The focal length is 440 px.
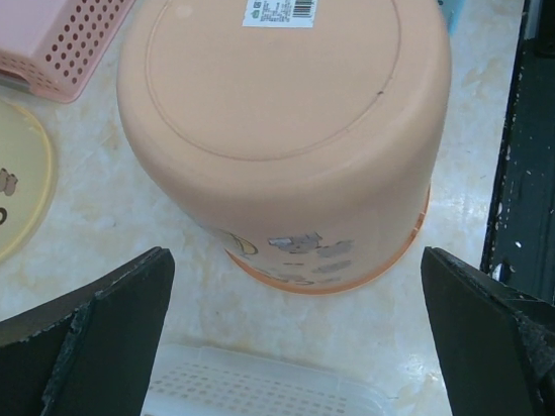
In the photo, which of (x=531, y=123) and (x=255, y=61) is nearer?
(x=255, y=61)

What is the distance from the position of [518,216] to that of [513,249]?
0.04 metres

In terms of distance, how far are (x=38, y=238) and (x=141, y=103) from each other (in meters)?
0.36

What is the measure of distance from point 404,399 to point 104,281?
36.6cm

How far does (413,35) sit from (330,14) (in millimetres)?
50

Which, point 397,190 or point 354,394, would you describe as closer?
point 397,190

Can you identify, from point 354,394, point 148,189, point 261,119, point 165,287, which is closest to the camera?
point 165,287

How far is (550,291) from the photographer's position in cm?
40.0

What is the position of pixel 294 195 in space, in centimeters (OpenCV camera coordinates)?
(0.9, -0.7, 22.5)

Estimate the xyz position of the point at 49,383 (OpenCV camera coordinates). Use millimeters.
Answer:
(-40, 31, 78)

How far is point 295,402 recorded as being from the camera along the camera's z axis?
372 millimetres

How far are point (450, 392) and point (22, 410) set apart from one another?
0.341 ft

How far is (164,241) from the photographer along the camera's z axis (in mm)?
496

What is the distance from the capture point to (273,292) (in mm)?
455

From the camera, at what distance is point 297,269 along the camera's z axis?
330mm

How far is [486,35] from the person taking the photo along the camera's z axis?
49.5cm

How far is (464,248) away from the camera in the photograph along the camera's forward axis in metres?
0.43

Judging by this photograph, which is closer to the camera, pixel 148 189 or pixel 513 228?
pixel 513 228

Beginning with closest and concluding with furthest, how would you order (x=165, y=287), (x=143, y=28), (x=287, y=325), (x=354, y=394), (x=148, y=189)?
(x=165, y=287)
(x=143, y=28)
(x=354, y=394)
(x=287, y=325)
(x=148, y=189)

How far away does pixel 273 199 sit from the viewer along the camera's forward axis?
0.23 meters

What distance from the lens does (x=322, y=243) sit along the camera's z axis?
273 millimetres

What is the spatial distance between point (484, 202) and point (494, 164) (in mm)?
45

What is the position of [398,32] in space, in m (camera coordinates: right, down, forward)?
(0.066, -0.096, 0.234)
